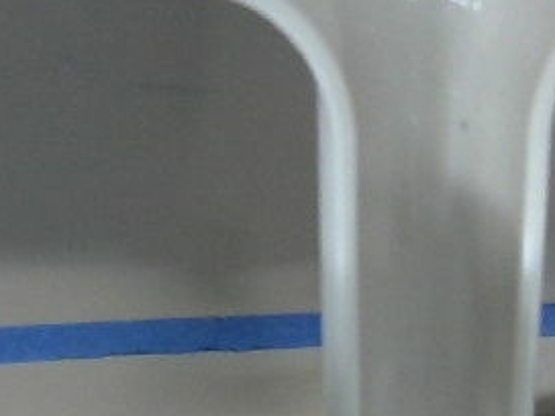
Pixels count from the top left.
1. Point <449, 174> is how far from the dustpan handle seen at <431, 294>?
0.7 inches
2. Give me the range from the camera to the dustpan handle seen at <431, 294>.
5.7 inches
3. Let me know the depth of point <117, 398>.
8.3 inches
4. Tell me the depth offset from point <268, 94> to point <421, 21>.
-1.7 inches
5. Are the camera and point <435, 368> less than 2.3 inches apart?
no
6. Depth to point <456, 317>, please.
5.7 inches
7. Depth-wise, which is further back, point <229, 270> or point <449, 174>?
point <229, 270>
